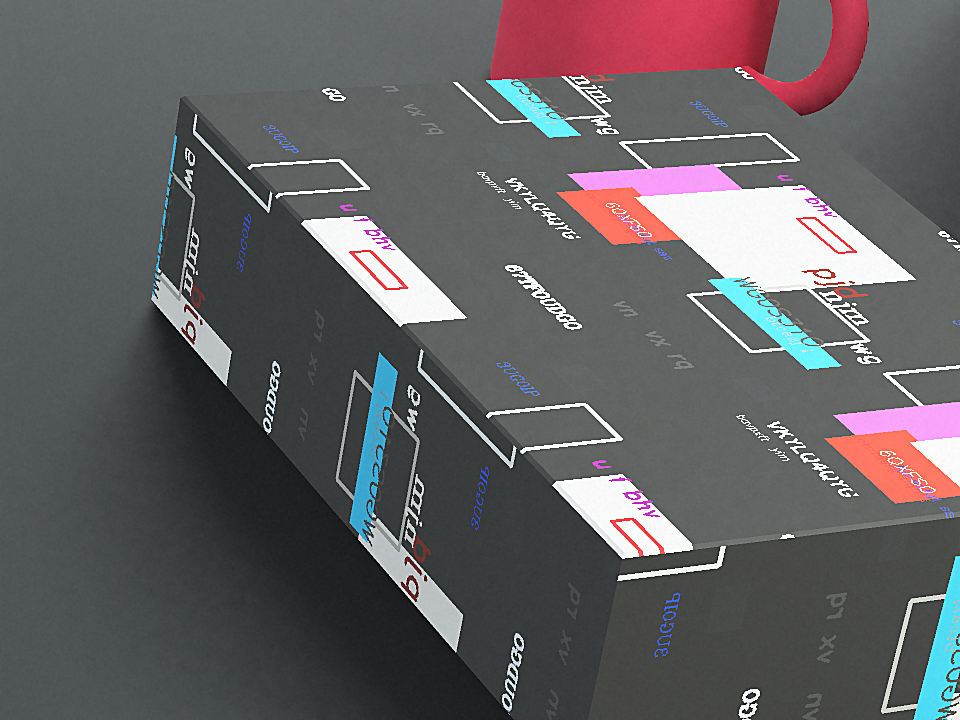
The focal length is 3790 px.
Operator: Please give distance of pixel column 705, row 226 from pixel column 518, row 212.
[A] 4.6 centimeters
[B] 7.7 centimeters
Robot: [A]
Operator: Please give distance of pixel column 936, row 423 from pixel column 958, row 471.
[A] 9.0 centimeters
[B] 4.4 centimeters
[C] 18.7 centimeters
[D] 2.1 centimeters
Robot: [D]
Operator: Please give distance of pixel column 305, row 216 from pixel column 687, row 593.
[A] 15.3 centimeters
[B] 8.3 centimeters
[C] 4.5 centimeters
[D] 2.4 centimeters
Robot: [A]
